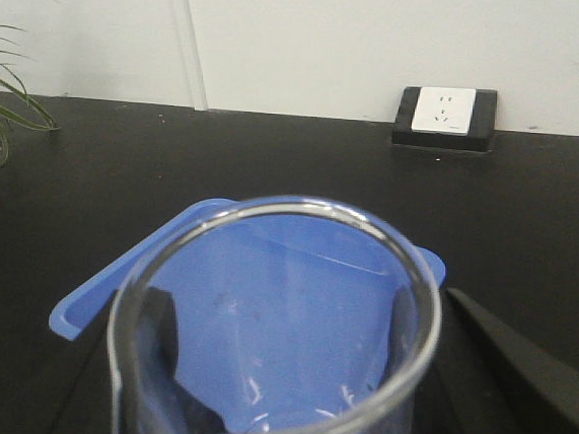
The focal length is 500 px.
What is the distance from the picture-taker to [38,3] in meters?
1.124

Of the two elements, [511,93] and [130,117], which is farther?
[130,117]

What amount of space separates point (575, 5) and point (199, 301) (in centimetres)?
77.9

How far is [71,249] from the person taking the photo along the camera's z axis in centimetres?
64.9

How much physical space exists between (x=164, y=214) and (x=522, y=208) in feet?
1.540

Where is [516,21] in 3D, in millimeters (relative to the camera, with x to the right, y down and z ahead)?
(334, -288, 734)

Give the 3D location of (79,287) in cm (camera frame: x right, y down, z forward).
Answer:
(-21.9, 7.4, 53.0)

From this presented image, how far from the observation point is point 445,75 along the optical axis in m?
0.820

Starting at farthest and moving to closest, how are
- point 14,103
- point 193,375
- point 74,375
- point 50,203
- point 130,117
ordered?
point 14,103 → point 130,117 → point 50,203 → point 193,375 → point 74,375

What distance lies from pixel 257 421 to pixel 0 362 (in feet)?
1.562

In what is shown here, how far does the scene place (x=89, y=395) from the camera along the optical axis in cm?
8.2

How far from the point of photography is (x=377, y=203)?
2.210ft

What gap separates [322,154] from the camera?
0.815m

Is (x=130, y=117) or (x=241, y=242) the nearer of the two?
(x=241, y=242)

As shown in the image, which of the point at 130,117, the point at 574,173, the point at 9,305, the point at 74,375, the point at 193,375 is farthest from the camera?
the point at 130,117

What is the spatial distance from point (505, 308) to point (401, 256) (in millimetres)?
433

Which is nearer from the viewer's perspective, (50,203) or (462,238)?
(462,238)

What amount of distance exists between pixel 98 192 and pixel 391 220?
1.478 feet

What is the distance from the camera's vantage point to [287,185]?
738 millimetres

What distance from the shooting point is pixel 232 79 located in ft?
3.294

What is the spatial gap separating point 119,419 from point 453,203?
0.625m

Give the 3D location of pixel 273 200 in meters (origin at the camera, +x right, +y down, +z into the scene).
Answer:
(-0.004, -0.004, 0.114)

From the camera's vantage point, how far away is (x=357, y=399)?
11.5cm
